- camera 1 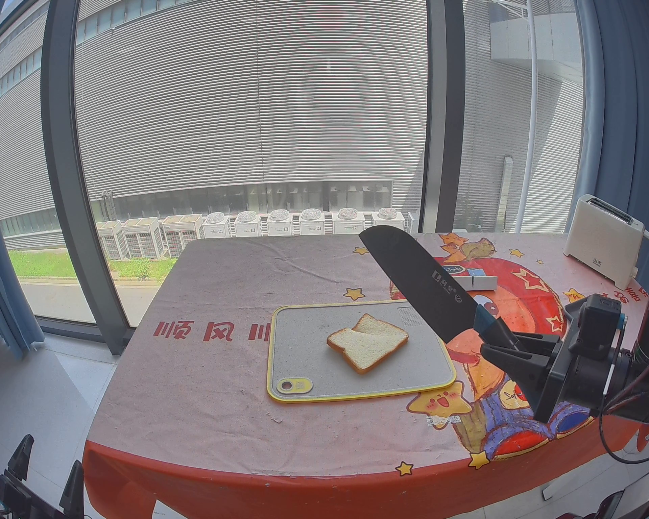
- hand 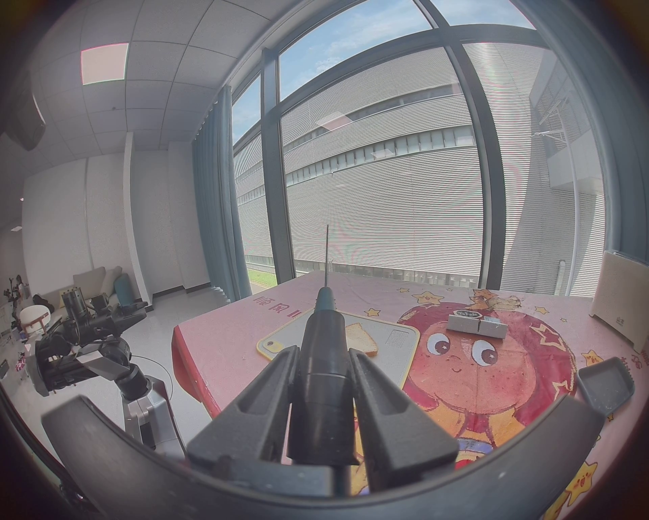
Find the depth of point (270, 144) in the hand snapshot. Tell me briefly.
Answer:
Estimated at 1281 mm.
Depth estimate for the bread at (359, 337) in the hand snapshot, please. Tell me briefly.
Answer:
Around 286 mm.
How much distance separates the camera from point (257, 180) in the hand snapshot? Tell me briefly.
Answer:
About 1602 mm.
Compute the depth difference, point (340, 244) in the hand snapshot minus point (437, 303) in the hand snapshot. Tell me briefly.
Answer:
839 mm more distance.
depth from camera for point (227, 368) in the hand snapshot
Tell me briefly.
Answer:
Estimated at 244 mm.
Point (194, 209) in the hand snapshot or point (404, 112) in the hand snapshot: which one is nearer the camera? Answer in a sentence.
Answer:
Point (404, 112) in the hand snapshot is closest.
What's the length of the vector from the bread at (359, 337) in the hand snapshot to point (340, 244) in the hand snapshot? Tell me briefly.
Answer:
972 mm or so.
